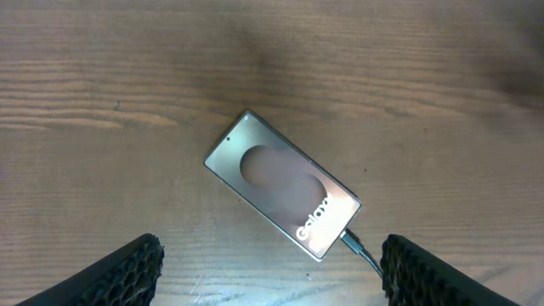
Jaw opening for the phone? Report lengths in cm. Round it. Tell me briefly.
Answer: It measures about 8 cm.
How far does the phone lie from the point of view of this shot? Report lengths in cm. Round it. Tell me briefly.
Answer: Around 29 cm.
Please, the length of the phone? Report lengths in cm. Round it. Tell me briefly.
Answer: That's around 16 cm.
